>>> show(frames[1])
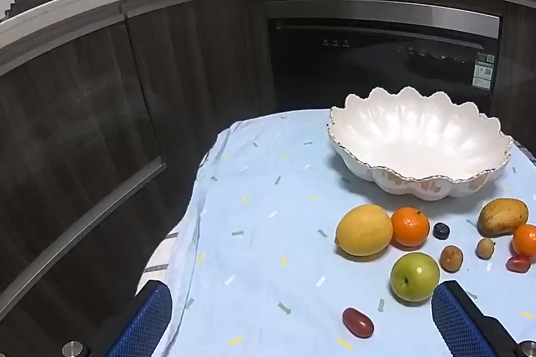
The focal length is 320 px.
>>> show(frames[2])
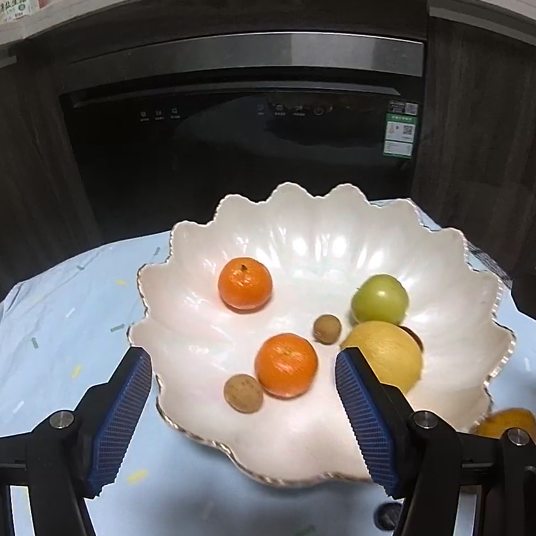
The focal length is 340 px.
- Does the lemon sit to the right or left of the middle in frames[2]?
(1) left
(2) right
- 2
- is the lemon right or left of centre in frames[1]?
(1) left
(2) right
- 2
